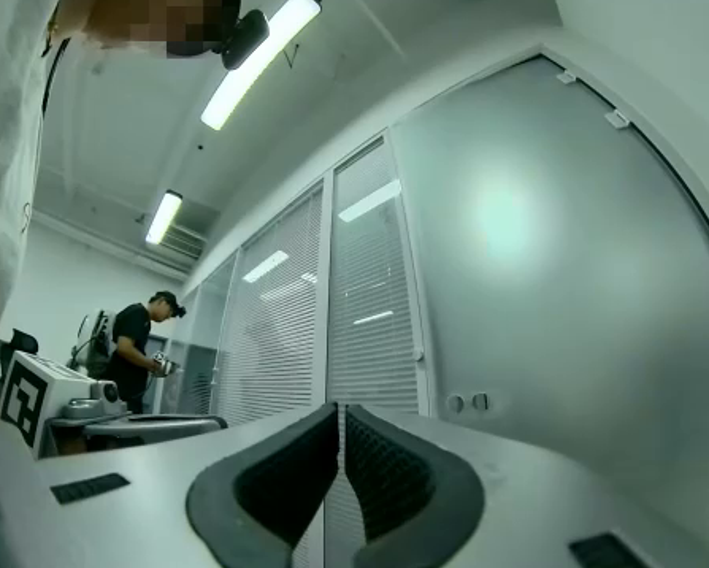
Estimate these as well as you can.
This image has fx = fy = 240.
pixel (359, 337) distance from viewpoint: 856 mm.
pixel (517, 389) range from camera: 486 mm.
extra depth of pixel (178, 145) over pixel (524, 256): 1666 mm.
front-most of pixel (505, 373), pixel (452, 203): Pixel (505, 373).
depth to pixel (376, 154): 1160 mm.
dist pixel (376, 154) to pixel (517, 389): 1170 mm.
